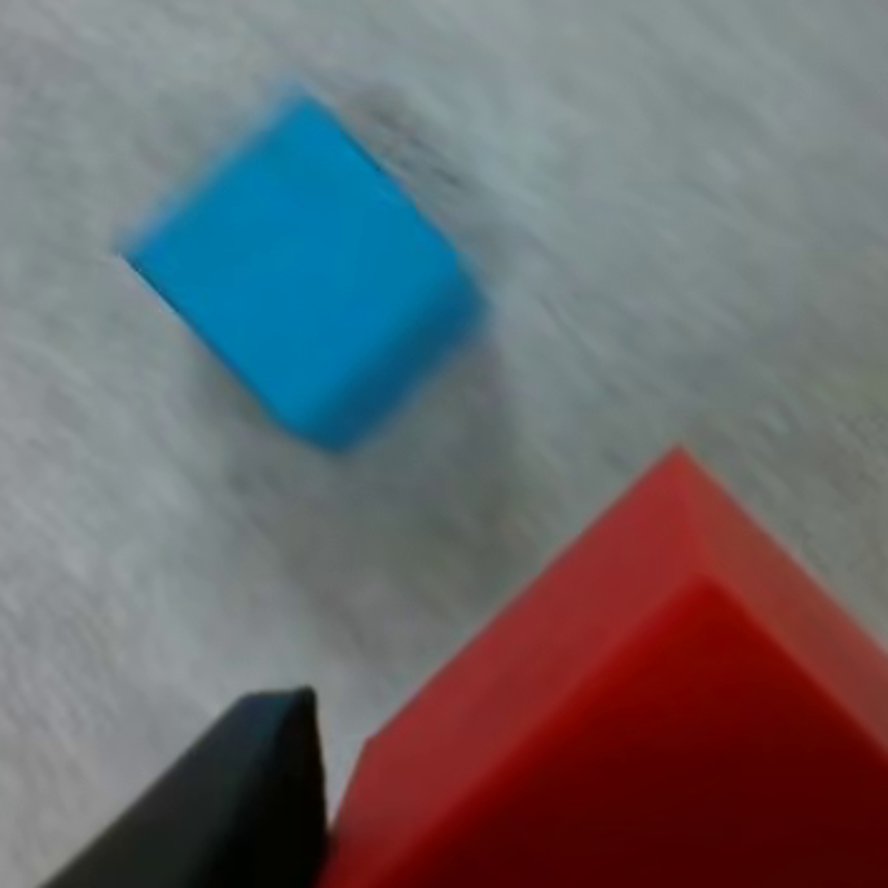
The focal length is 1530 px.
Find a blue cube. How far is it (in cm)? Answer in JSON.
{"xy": [298, 260], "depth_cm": 23.1}
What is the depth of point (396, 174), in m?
0.280
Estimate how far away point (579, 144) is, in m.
0.282
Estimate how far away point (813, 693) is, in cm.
9.4
